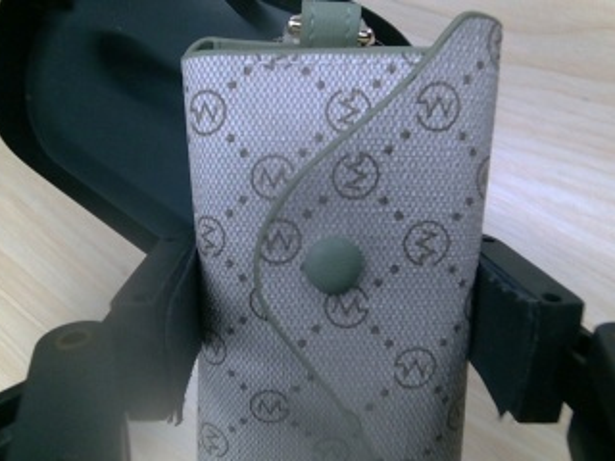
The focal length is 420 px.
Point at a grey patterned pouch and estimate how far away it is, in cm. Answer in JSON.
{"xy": [343, 239], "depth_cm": 7.2}
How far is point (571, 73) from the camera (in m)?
0.178
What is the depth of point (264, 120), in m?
0.069
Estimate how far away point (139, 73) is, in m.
0.256
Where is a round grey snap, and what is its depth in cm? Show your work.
Position in the image: (333, 262)
Edges: (309, 248), (359, 281)
Size in pixels = sqrt((359 - 309)^2 + (281 - 248)^2) = 60 px
Actual size ≈ 1.0 cm
Distance = focal length * actual size / size in pixels = 420 * 1.0 / 60 = 7.0 cm
